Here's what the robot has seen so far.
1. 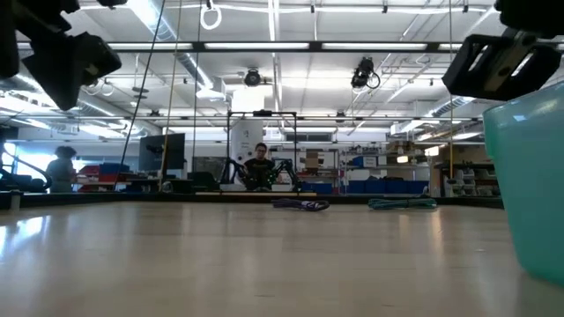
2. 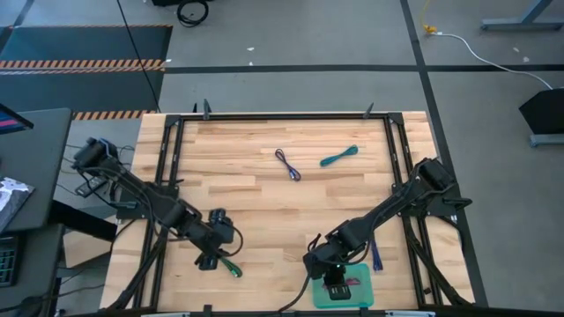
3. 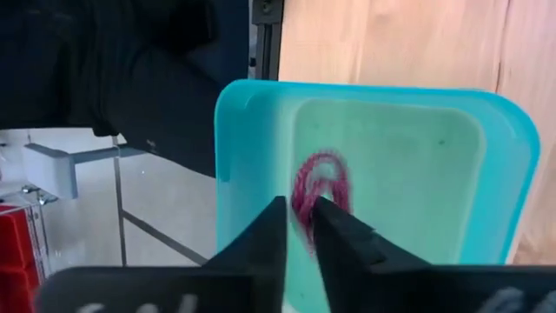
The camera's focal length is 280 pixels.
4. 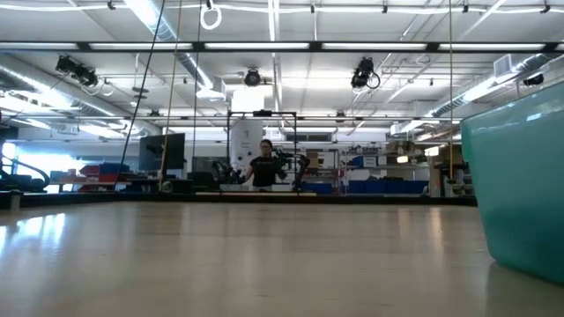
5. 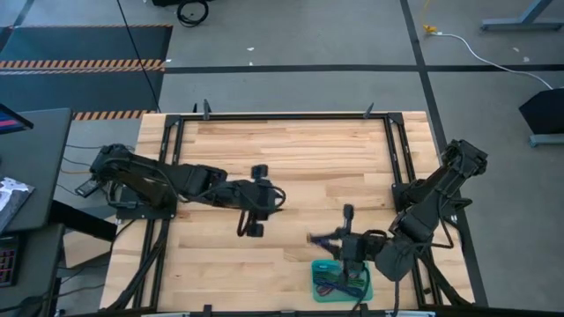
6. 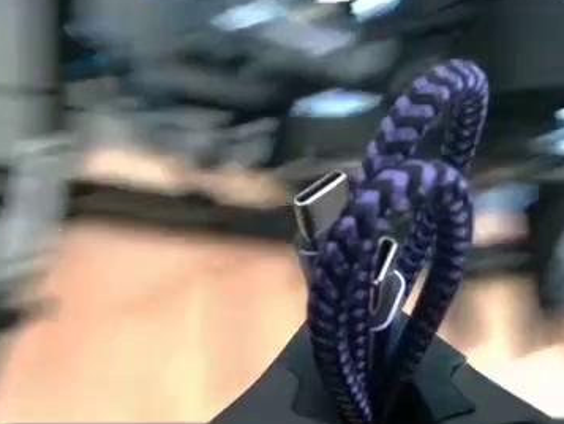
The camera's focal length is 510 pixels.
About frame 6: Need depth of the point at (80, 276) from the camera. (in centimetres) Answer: Around 58.4cm.
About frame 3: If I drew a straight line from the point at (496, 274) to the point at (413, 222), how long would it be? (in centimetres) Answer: 14.7cm or so.
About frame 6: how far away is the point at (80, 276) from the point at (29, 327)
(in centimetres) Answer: 8.9cm
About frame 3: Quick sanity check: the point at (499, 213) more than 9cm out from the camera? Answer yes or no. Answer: Yes.
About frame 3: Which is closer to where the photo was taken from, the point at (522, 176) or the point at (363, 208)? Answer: Pretty sure it's the point at (522, 176).
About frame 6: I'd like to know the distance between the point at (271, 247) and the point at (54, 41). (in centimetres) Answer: Somewhere around 36.4cm.
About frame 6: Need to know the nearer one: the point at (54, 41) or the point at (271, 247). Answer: The point at (54, 41) is the nearer one.
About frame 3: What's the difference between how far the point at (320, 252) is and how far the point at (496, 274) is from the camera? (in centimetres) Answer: Around 5.9cm deeper.
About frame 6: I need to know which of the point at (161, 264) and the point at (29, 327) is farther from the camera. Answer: Farther: the point at (161, 264)
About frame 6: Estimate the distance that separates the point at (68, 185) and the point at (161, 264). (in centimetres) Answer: Approximately 18.0cm.
